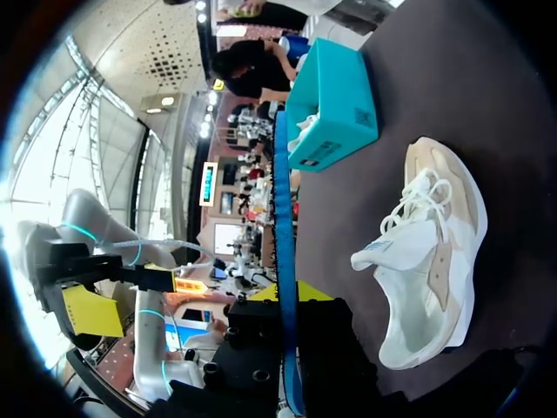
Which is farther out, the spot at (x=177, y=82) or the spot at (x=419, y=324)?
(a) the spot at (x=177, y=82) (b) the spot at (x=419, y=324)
a
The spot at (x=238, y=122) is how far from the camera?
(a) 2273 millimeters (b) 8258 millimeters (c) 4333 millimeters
c
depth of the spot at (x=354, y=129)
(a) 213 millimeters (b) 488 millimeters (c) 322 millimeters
c
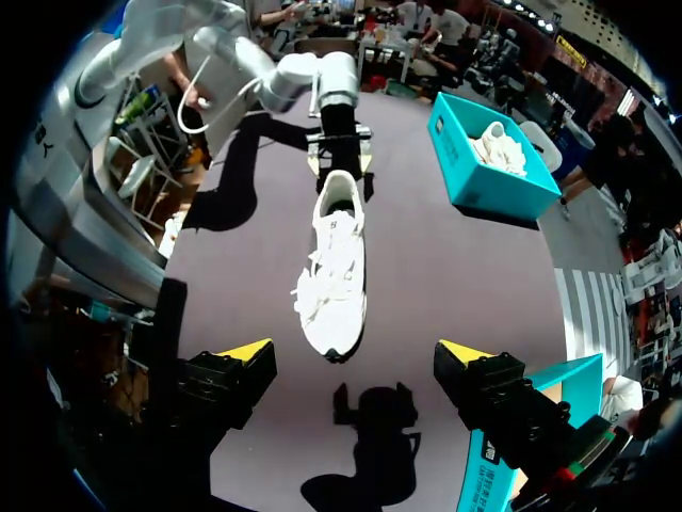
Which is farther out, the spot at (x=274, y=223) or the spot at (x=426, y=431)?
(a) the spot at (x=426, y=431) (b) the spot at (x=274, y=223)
b
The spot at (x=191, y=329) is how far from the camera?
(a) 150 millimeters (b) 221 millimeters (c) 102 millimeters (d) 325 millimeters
d
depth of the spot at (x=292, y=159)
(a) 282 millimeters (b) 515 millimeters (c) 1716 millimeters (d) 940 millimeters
b
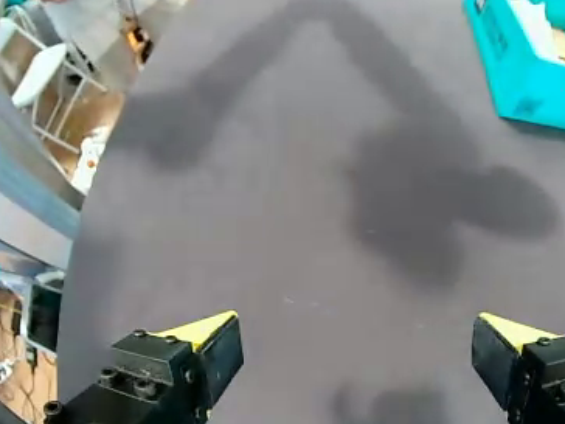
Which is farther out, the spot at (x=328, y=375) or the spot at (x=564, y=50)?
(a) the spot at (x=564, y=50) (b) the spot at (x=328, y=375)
a
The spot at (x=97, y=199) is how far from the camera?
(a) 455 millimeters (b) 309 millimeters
a
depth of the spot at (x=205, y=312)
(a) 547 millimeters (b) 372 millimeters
b
